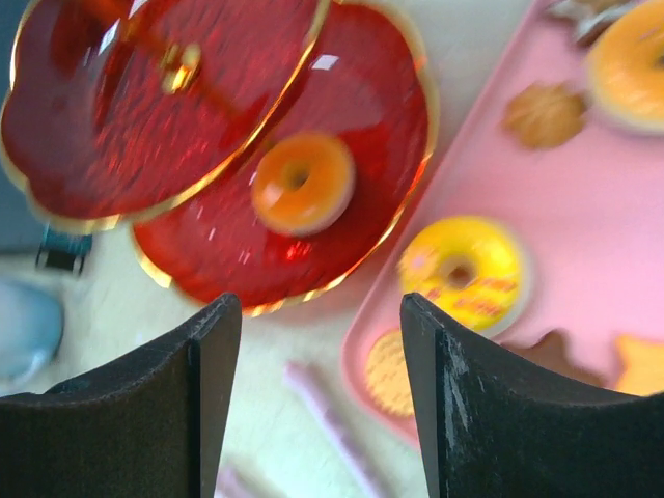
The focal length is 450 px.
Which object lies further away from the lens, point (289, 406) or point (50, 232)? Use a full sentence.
Of point (289, 406) and point (50, 232), the one farther from the camera is point (50, 232).

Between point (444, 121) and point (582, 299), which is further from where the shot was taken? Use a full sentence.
Of the two, point (582, 299) and point (444, 121), the farther is point (444, 121).

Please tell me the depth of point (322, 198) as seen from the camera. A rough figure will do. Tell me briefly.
Point (322, 198) lies at roughly 278 millimetres from the camera.

